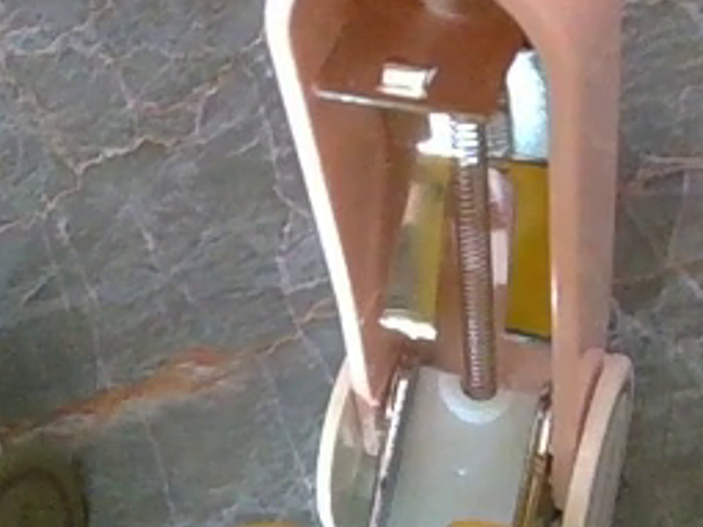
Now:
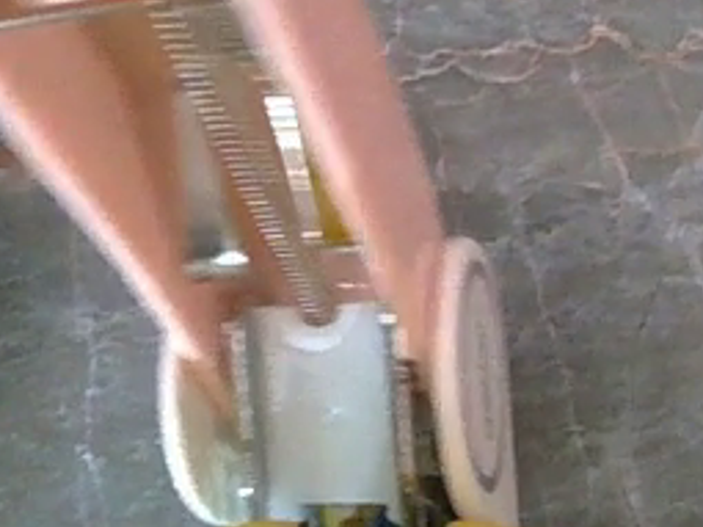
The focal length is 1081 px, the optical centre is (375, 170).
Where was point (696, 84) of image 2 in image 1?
[661, 207]
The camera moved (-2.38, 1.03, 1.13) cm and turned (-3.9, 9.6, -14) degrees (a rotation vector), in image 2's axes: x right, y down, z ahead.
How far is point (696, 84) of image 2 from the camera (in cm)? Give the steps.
Same point in image 1: (661, 207)
Lens distortion: small
Corrected for the turn = (661, 207) rotated by (3.9, -9.6, 14) degrees = (467, 178)
Disparity in x = 467 - 696 = -229 px
Pixels from centre = 467 - 375 = 92 px
Depth = (focal length * move right - pixels from centre * move ahead) / disparity = (1081 * (-2.38) - 92 * 1.13) / (-229) = (-2572.78 - 103.96) / (-229) = -2676.74 / (-229) = 11.7 cm
